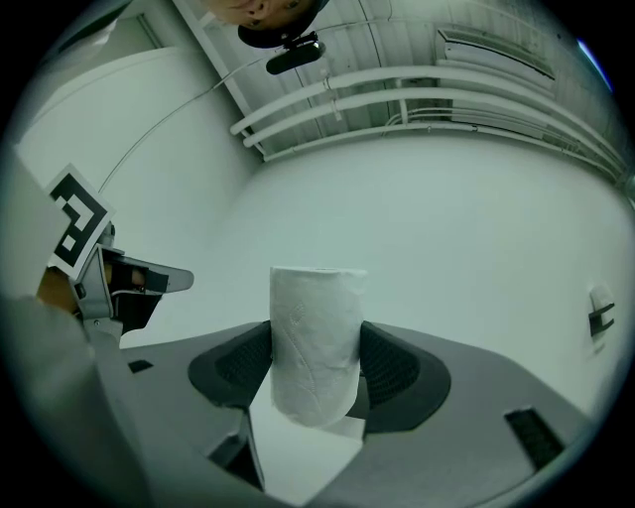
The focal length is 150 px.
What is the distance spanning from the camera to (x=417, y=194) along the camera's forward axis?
67.2cm

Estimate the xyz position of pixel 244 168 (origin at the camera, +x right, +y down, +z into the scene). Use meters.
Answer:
(-0.823, -0.929, 1.443)

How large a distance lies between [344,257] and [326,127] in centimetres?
152.1

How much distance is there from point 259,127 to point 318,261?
1.632m

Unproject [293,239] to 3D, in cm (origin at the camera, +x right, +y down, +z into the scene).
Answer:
(-13.5, -6.4, 78.5)

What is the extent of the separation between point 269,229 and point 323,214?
1.153ft

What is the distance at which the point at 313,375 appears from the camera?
0.077m

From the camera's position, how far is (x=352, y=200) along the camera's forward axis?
0.797m

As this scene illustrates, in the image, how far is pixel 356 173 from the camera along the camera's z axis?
3.039 ft

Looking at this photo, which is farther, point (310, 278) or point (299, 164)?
point (299, 164)

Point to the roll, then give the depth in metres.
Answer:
[315, 340], 0.078 metres

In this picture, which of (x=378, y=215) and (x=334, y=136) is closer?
(x=378, y=215)

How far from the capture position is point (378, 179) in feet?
2.709

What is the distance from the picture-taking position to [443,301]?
1.341 feet

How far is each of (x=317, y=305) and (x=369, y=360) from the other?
46mm

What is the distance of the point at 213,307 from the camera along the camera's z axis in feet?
2.333

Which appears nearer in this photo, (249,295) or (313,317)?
(313,317)

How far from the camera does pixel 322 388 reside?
0.077 meters
